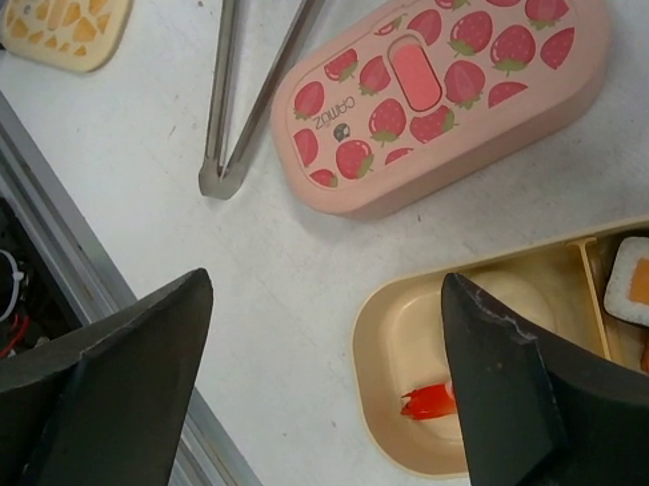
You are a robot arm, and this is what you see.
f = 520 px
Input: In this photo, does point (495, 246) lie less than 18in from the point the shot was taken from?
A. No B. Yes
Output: B
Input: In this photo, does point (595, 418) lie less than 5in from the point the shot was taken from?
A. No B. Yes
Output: B
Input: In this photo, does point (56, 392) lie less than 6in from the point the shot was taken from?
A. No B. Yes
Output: B
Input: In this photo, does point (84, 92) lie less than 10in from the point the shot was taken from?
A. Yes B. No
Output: B
